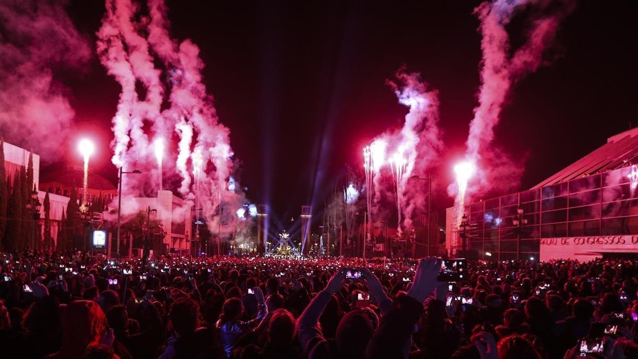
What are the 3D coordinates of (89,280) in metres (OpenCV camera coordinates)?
(-5.19, 2.28, 12.83)

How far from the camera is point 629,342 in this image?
4.32m

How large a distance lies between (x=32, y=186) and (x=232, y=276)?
43.4 meters

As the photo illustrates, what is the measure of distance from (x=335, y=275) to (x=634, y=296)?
11.6m

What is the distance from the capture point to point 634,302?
821cm

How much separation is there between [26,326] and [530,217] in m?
54.2

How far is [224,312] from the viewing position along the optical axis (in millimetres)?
5719

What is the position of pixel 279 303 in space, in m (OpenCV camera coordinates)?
(-0.56, 1.79, 8.16)

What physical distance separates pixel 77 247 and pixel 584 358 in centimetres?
6011

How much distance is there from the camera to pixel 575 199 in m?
47.1

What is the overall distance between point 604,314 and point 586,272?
17.1m

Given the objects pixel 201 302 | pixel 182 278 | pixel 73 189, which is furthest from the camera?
pixel 73 189

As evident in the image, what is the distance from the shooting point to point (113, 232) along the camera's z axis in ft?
232

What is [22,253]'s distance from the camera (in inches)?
1265

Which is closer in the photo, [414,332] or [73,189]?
[414,332]

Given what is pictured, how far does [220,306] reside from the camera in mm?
6328

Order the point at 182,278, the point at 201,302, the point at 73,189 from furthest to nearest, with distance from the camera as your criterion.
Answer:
the point at 73,189, the point at 182,278, the point at 201,302

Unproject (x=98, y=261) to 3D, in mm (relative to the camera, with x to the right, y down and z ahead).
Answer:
(-11543, 4289, 29797)

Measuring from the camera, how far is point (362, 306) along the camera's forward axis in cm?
738

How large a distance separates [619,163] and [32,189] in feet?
162

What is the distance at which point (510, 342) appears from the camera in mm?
3504

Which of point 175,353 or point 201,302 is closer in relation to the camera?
point 175,353
